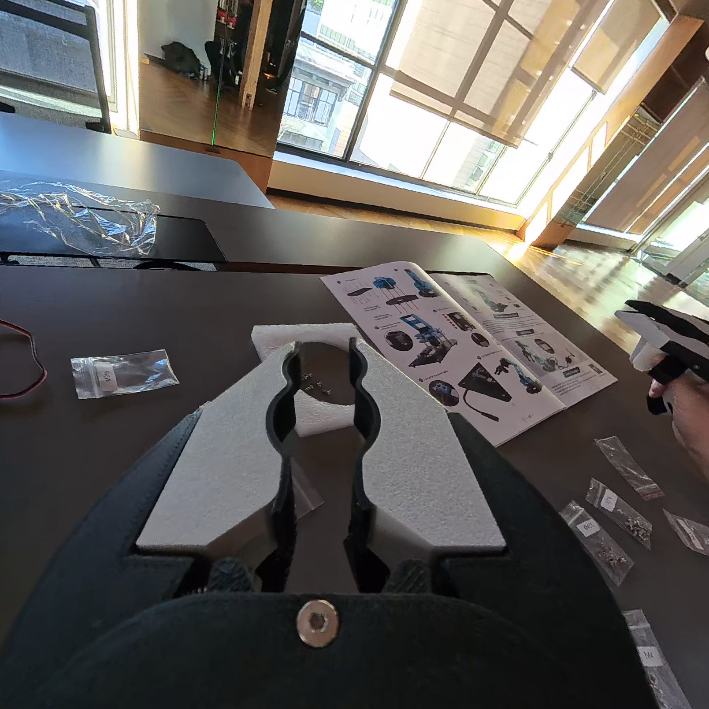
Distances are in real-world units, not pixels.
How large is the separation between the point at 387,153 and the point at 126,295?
4.54m

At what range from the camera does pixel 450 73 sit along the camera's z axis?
12.949 ft

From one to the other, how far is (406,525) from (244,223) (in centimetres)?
50.6

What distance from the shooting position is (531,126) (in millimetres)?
5062

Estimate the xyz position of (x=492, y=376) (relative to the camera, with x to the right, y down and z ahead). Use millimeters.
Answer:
(158, 28, 424)

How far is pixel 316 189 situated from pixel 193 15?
170.6 centimetres

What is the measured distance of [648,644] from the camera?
257 mm

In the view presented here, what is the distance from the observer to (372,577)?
0.699 feet

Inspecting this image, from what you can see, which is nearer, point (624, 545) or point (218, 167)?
point (624, 545)

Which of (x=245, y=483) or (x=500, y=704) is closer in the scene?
(x=500, y=704)

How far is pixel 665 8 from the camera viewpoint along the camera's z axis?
4.58 meters

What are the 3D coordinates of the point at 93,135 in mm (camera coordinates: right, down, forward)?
(-1068, -885, 1428)

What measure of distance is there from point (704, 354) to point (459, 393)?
27.4cm

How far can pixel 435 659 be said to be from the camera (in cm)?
4.5

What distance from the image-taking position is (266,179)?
2.93 m

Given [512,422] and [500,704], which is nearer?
[500,704]

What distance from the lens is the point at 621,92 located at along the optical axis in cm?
511.6

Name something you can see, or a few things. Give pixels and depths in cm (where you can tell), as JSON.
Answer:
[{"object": "booklet", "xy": [469, 347], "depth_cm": 44.9}, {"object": "small clear bag", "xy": [120, 372]}, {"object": "dark table", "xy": [135, 310], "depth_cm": 29.6}]
